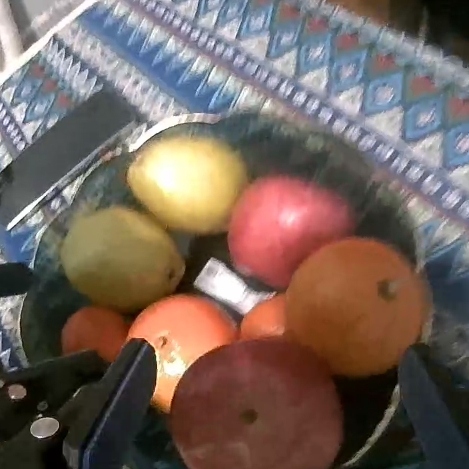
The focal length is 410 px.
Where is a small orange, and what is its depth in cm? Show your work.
Position in the image: (356, 297)
Opposite edges: (318, 353), (399, 252)
Size in pixels = sqrt((399 - 318)**2 + (353 - 252)**2) = 129 px
Physical size ~ 5.7 cm
Distance = focal length * physical size / size in pixels = 410 * 5.7 / 129 = 18.1 cm
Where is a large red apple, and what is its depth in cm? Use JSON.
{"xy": [256, 418], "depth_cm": 14.5}
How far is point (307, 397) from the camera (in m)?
0.150
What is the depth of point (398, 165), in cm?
27.7
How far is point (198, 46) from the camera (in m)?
0.361
